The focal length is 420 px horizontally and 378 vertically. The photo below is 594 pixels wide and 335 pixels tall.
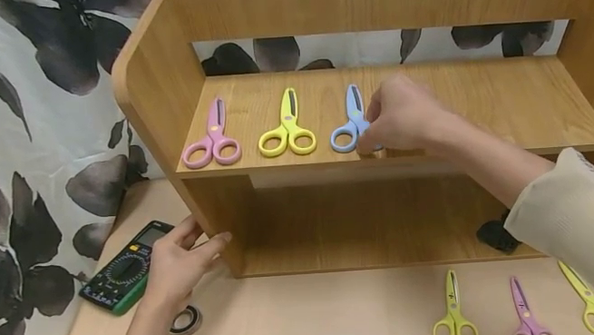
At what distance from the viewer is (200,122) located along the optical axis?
0.543 meters

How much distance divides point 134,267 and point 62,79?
30.4 cm

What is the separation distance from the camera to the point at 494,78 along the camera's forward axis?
21.00 inches

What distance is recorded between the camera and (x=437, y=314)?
56.0 cm

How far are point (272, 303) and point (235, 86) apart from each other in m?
0.344

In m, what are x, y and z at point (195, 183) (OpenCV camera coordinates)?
(-0.121, 0.024, 0.549)

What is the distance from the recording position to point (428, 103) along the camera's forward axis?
34.5cm

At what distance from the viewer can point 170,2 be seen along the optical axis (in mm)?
527

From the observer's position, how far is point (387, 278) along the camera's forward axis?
0.617m

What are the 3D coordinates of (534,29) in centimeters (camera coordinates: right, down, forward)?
(33.4, -21.8, 58.6)

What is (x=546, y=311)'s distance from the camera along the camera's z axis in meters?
0.527

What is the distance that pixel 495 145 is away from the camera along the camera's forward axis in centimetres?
29.2

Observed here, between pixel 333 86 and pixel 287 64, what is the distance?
0.110 m

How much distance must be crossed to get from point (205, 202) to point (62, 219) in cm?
28.2

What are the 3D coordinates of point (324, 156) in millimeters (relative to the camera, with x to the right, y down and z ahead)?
(31, -13, 469)

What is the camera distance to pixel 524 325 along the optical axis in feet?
1.705

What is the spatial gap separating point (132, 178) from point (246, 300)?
0.386 metres
